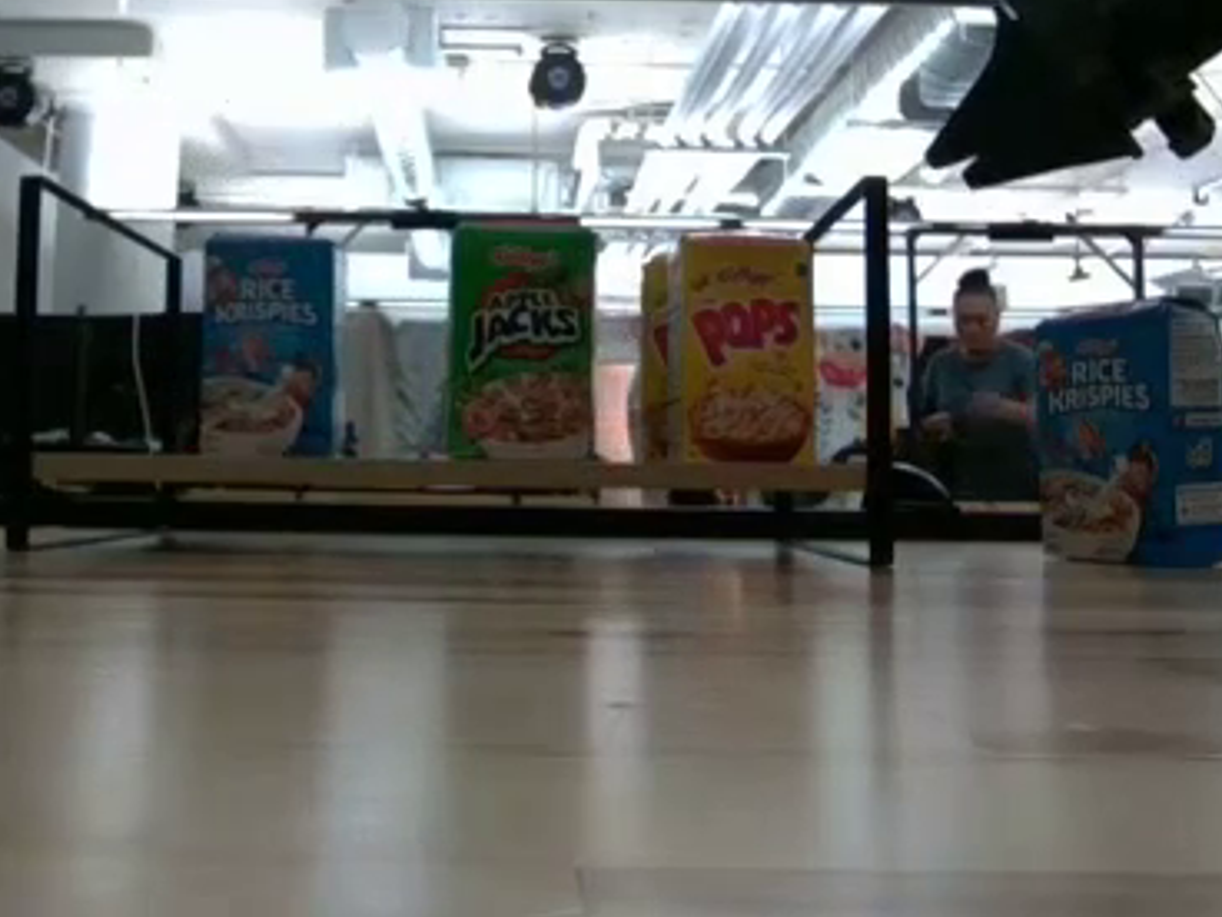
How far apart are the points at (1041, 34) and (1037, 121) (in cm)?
6.5
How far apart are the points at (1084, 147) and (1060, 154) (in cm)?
1.0
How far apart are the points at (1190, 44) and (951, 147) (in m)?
0.10
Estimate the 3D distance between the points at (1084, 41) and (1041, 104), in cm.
5.2
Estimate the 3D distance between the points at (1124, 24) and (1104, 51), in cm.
4.2
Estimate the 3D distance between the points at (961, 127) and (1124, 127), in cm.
8.4
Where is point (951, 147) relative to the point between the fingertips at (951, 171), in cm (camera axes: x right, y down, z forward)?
-1.1, -0.6, -2.7
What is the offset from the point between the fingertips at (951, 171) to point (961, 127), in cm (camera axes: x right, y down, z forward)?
-0.9, -1.4, -3.2
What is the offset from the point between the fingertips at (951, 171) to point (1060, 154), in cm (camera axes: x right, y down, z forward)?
4.6, -0.5, -1.8
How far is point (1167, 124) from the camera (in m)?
0.56
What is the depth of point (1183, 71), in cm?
47.4
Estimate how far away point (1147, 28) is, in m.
0.46
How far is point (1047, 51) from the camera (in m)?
0.43
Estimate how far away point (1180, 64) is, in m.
0.47
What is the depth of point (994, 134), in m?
0.50
